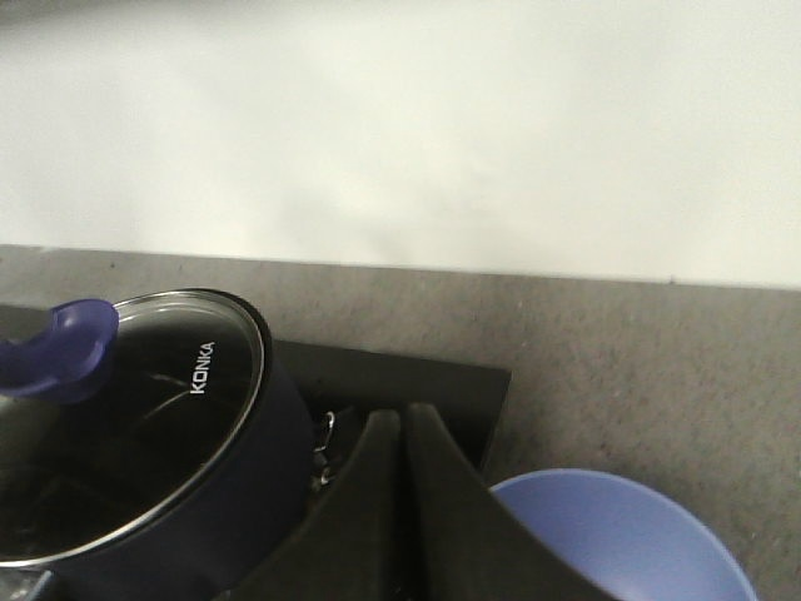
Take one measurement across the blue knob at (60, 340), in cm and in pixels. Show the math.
Actual span ≈ 5.0 cm
Opposite edges: (60, 306), (60, 403)
Span in the image = 403 − 306 = 97 px
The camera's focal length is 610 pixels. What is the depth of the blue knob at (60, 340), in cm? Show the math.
Distance from the camera = focal length × actual span ÷ span in the image = 610 × 5.0 ÷ 97 = 31.4 cm
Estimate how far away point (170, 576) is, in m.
0.287
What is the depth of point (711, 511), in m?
0.347
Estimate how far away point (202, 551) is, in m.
0.288
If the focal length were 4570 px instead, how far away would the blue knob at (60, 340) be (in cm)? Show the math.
Distance from the camera = focal length × actual span ÷ span in the image = 4570 × 5.0 ÷ 97 = 235.6 cm
